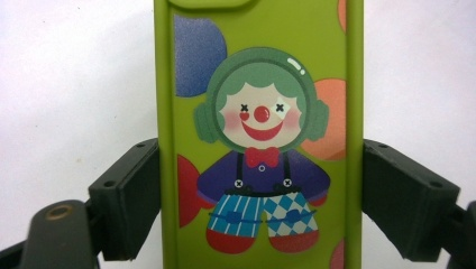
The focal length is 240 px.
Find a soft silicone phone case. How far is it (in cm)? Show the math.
Location: (259, 57)
Endpoints: (158, 134), (360, 134)
Size in the image = 360 - 158 = 202 px
Actual size ≈ 6.9 cm
Depth = focal length × actual size / size in the image = 240 × 6.9 / 202 = 8.2 cm
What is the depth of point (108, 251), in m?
0.065
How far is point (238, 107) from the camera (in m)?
0.082
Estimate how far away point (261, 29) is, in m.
0.081
